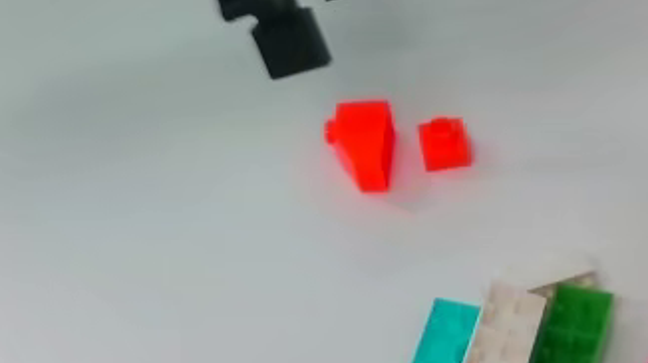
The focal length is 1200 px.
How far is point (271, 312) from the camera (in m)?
0.390
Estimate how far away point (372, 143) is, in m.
0.411
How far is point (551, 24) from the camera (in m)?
0.454
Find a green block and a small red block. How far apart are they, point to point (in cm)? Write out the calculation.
Green block: pixel (573, 332), depth ≈ 34.2 cm
Small red block: pixel (446, 143), depth ≈ 41.1 cm
Gap in the image plane ≈ 5.2 cm
Depth gap = 41.1 − 34.2 = 6.9 cm
Total distance = √(gap in the image plane² + depth gap²) = √(5.2² + 6.9²) = 8.6 cm
